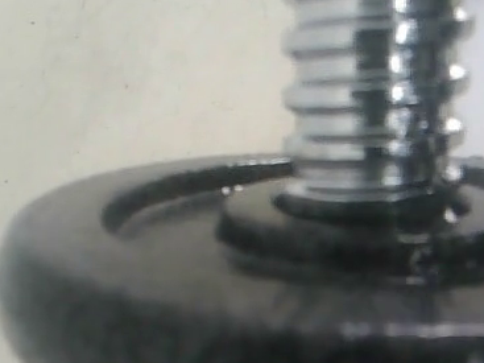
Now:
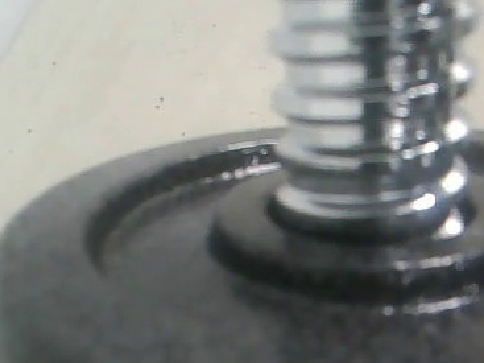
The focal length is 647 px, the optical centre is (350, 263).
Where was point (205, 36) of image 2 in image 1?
out of view
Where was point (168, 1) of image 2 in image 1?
out of view
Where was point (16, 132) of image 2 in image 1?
out of view
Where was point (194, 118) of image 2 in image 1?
out of view
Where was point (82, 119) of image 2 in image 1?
out of view
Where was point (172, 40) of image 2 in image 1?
out of view
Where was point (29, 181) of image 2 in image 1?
out of view
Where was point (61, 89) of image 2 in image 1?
out of view
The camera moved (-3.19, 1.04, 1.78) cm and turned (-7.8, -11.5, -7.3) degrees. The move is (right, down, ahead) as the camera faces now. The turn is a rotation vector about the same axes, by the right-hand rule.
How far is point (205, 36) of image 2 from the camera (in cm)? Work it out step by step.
Match in image 1: out of view, so can't triangulate
Depth by eye: about 38.4 cm
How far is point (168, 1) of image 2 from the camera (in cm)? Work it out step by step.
Match in image 1: out of view, so can't triangulate
Depth by eye: about 41.2 cm
